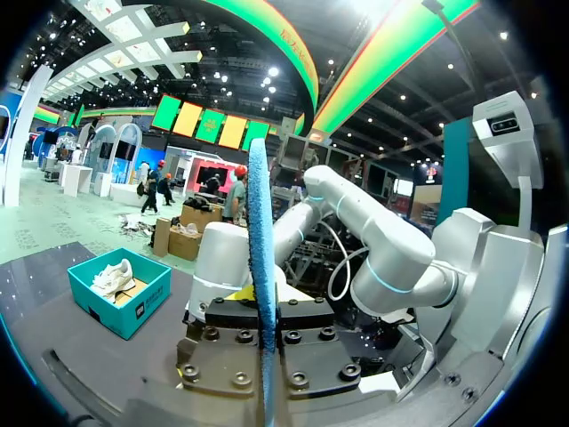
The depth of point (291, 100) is 582 cm.
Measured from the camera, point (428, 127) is 423 cm away.
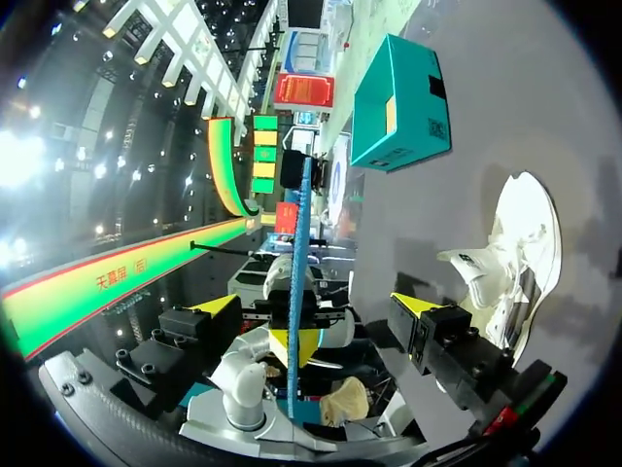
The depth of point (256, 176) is 758 cm.
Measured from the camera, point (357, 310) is 88 cm away.
